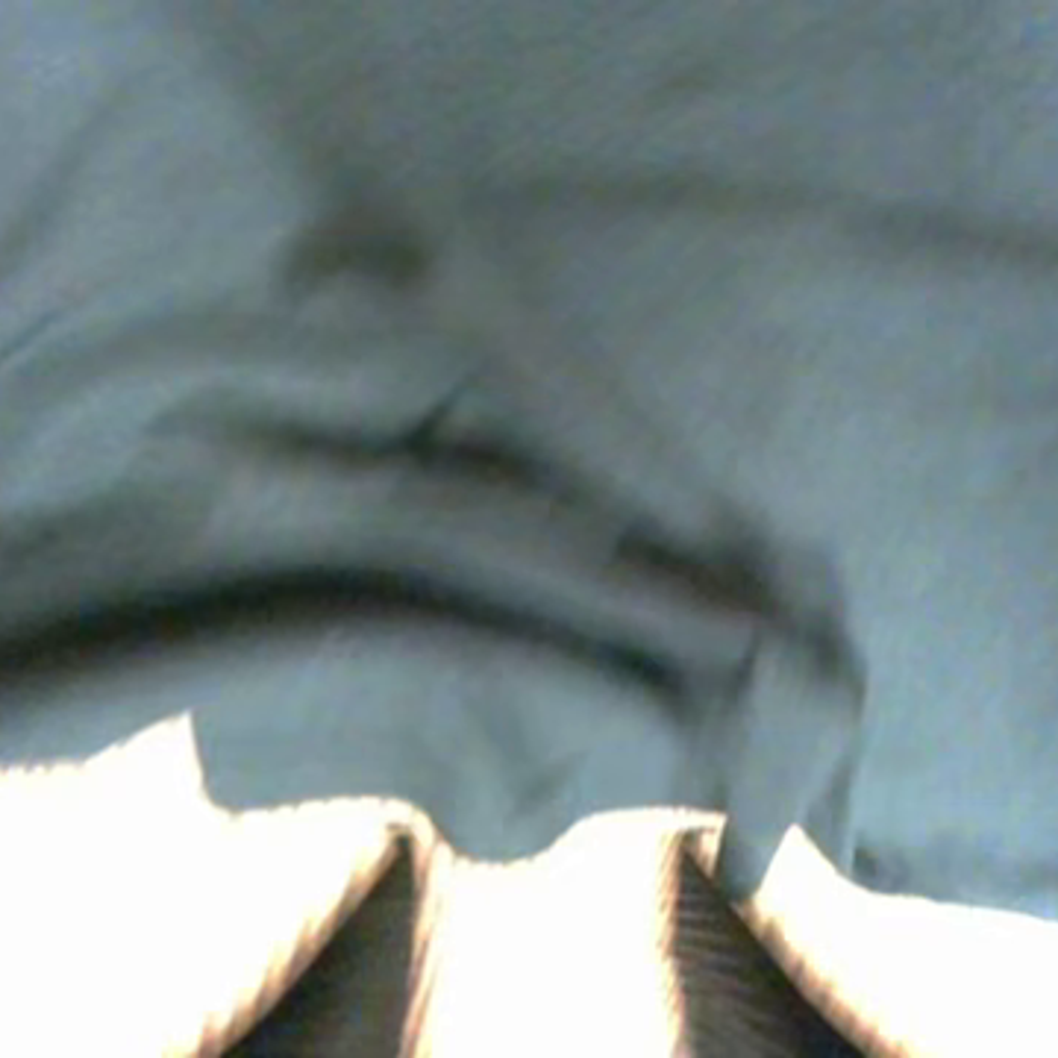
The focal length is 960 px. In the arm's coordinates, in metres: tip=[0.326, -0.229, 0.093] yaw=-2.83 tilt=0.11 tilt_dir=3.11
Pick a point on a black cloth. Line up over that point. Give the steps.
Black cloth: pixel (756, 409)
Where the gripper would land: (490, 479)
Gap right in the picture ≈ 0.050 m
Gap up in the picture ≈ 0.012 m
Picture right, in the arm's axes = (cos(yaw), sin(yaw)) = (cos(-2.83), sin(-2.83)) = (-0.952, -0.307)
Picture up, in the arm's axes = (-sin(yaw), cos(yaw)) = (0.307, -0.952)
Move = gap right * picture right + gap up * picture up = 0.050 * (-0.952, -0.307) + 0.012 * (0.307, -0.952) = (-0.044, -0.027) m
New position = tip + move = (0.326, -0.229) + (-0.044, -0.027) = (0.282, -0.256) m
Distance to move = sqrt((-0.044)^2 + (-0.027)^2) = 0.052 m
Lined up before moving (within 0.02 m)? 0.052 >= 0.02, so no
